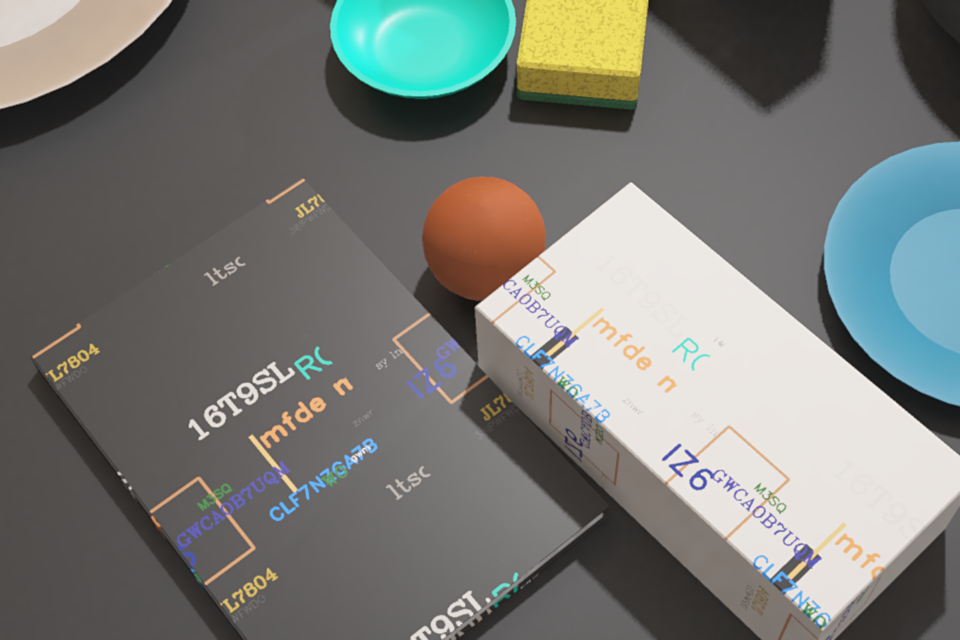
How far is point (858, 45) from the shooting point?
77.2 cm

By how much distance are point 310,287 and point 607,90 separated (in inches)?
7.12

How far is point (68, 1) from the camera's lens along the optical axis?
797 millimetres

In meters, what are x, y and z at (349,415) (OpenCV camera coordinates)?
(-0.057, 0.042, 0.658)

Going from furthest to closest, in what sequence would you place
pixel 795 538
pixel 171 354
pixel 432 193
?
pixel 432 193 > pixel 171 354 > pixel 795 538

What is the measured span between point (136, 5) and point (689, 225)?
0.310 metres

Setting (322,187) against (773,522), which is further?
(322,187)

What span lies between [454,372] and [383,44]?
20.3 cm

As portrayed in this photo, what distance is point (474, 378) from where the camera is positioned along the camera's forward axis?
66.5 centimetres

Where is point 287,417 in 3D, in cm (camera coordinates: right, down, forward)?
(-8.5, 4.3, 65.8)

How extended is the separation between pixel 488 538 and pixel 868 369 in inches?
7.59

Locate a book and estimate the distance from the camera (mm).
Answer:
(317, 437), 653 mm

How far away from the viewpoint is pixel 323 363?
671 millimetres

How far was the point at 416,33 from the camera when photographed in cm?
77.9

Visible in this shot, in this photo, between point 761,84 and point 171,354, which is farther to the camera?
point 761,84

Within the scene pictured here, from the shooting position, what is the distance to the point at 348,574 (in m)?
0.621

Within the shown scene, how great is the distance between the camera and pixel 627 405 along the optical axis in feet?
1.992

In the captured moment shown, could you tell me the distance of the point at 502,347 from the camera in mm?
638

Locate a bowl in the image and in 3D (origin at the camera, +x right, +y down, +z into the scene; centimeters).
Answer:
(422, 42), at (-3.0, -14.4, 77.6)
